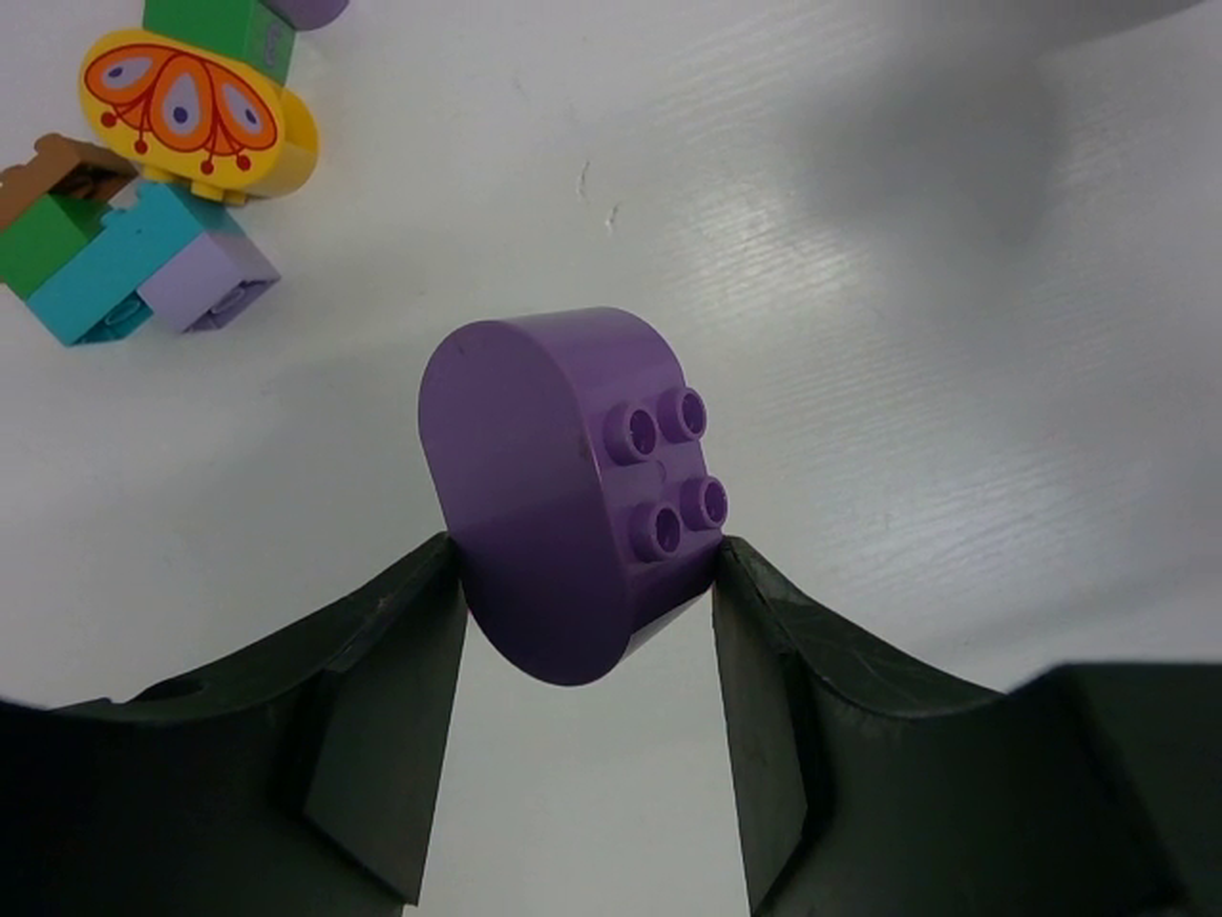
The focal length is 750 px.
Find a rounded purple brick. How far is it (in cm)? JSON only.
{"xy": [554, 488], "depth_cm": 12.1}
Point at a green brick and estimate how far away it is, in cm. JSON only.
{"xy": [48, 239], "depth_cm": 24.0}
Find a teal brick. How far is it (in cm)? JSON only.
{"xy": [125, 268], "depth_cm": 24.3}
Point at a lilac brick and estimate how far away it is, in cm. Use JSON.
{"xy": [210, 287], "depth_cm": 24.5}
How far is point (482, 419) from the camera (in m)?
0.13
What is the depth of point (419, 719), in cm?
11.4
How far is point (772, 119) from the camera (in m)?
0.27
